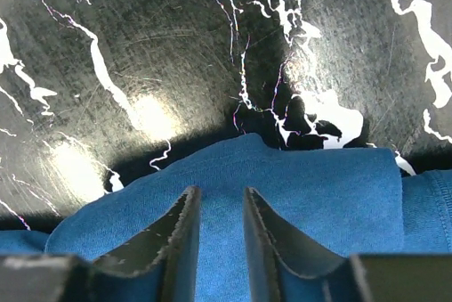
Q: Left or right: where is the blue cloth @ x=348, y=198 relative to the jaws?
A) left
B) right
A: B
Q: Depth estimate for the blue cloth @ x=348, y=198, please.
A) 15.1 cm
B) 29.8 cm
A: A
